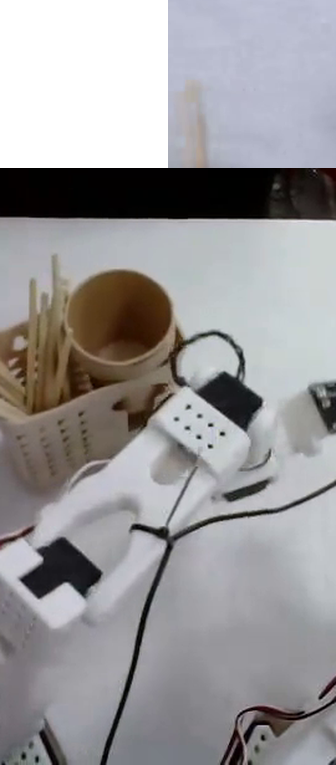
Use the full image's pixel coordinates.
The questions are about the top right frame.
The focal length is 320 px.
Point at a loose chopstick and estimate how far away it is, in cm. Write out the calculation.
Location: (195, 133)
Edges: (182, 134), (206, 131)
Apparent size = sqrt((206 - 182)**2 + (134 - 131)**2) = 24 px
Physical size ~ 1.3 cm
Depth = focal length * physical size / apparent size = 320 * 1.3 / 24 = 17.3 cm
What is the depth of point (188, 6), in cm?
14.6
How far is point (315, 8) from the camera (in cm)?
14.5
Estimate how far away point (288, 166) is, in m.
0.179
